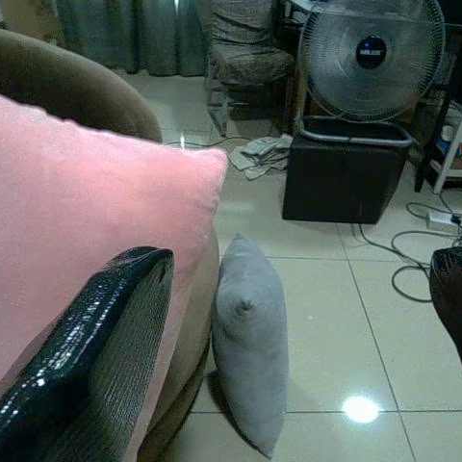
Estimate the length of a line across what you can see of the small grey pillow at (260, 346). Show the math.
Actual size ≈ 14.5 cm
Endpoints: (212, 346), (287, 346)
Size in the image = 287 − 212 = 75 px
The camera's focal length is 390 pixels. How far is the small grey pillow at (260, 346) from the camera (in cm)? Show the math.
Depth = focal length × actual size ÷ size in the image = 390 × 14.5 ÷ 75 = 75.4 cm
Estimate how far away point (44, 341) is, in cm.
6.2
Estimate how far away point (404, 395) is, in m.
0.937
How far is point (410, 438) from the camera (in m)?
0.857
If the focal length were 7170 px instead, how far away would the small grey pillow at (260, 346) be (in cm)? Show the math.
Depth = focal length × actual size ÷ size in the image = 7170 × 14.5 ÷ 75 = 1386.2 cm
